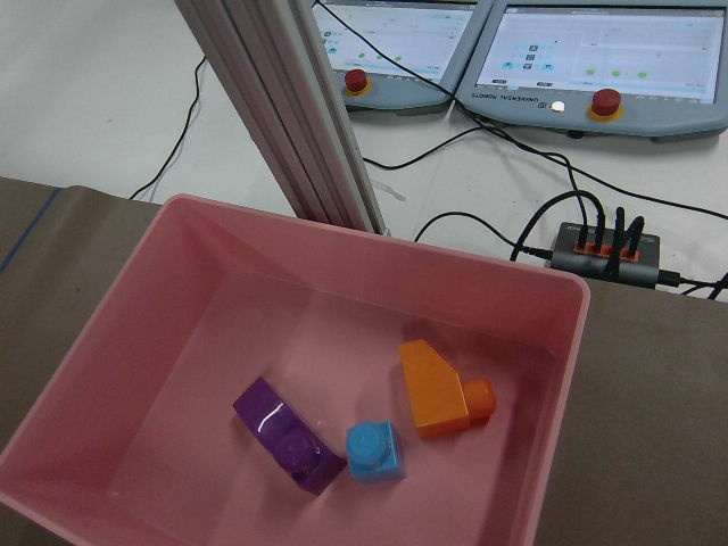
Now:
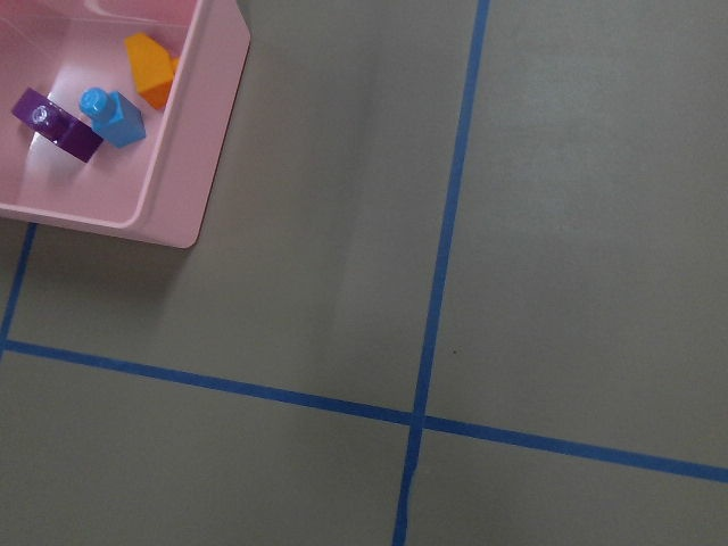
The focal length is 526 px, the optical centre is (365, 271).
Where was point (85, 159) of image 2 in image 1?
[318, 492]
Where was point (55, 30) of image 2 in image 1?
[293, 299]
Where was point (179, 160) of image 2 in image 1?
out of view
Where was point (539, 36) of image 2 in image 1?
out of view
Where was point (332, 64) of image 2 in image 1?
[687, 420]
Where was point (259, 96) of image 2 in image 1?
[575, 447]
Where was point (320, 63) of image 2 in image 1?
[666, 415]
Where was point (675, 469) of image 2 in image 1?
out of view
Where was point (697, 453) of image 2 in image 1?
out of view
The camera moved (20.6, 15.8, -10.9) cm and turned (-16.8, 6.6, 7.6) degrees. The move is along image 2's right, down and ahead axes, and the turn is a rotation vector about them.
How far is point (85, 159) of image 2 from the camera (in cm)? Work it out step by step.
Match in image 1: (318, 492)
Lens distortion: small
Without the rotation = (318, 492) rotated by (16.8, -6.6, -7.6) degrees = (280, 336)
Shift in x = 280 − 85 = 195 px
Pixels from centre = 280 − 365 = -85 px
Depth = (focal length × move right − pixels from centre × move ahead) / shift = (526 × 20.6 − (-85) × (-10.9)) / 195 = (10835.6 − 926.5) / 195 = 9909.1 / 195 = 50.8 cm
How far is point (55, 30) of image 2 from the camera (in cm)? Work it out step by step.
Match in image 1: (293, 299)
Lens distortion: small
Without the rotation = (293, 299) rotated by (16.8, -6.6, -7.6) degrees = (221, 156)
Shift in x = 221 − 55 = 166 px
Pixels from centre = 221 − 365 = -144 px
Depth = (focal length × move right − pixels from centre × move ahead) / shift = (526 × 20.6 − (-144) × (-10.9)) / 166 = (10835.6 − 1569.6) / 166 = 9266 / 166 = 55.8 cm
